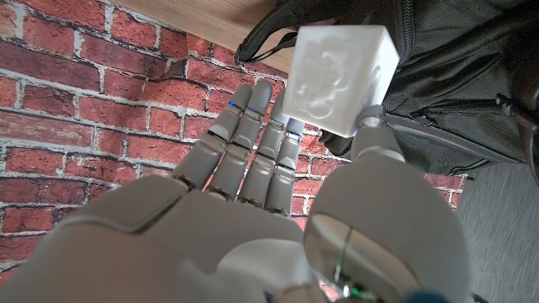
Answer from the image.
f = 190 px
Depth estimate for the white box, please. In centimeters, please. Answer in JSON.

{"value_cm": 9.9}

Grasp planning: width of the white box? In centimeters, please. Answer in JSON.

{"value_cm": 5.6}

